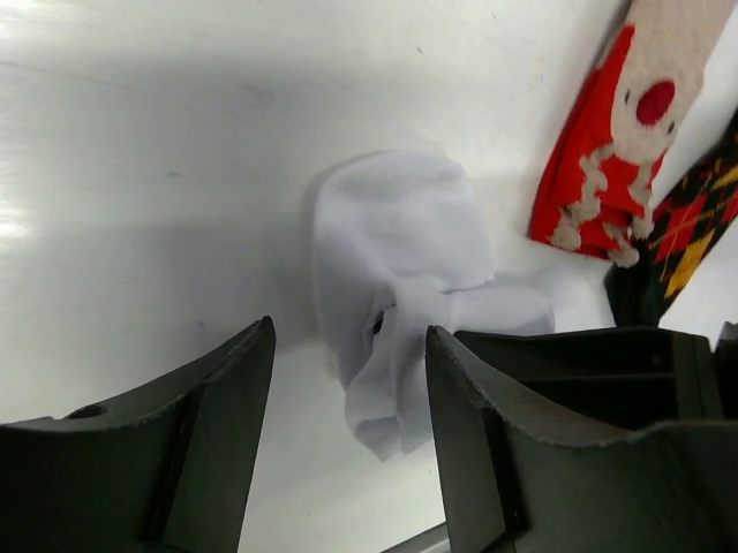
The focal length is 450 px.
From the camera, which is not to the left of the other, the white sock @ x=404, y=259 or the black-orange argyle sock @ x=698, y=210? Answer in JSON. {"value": "the black-orange argyle sock"}
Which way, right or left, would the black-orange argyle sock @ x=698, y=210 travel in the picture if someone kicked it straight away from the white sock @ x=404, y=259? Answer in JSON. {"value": "right"}
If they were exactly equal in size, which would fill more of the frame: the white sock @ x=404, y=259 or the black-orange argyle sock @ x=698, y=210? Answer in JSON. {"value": "the white sock"}
